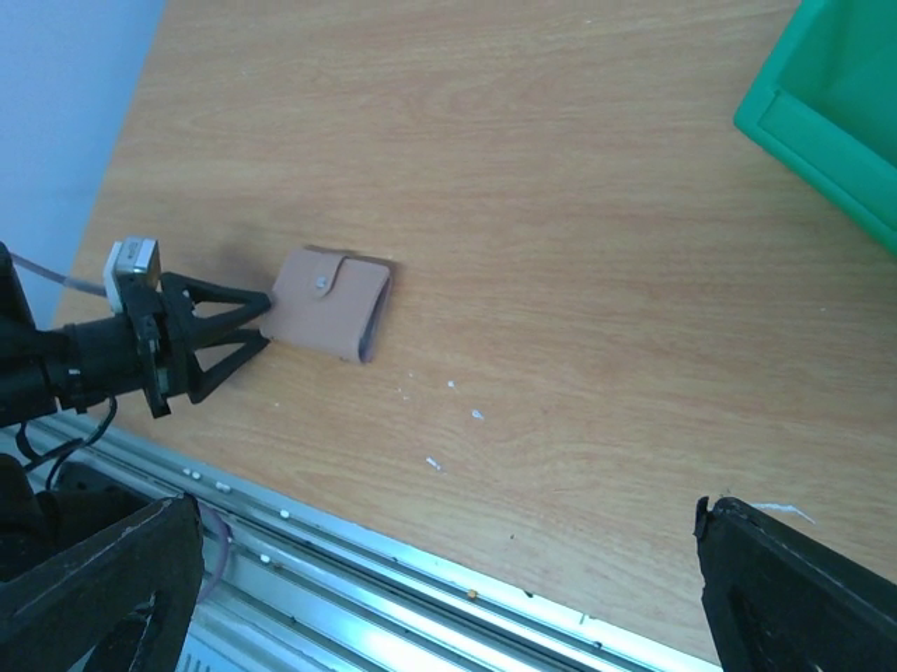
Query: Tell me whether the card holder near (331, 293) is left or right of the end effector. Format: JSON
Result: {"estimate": "left"}
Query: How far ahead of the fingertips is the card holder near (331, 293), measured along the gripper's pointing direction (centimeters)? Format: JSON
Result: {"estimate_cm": 33.0}
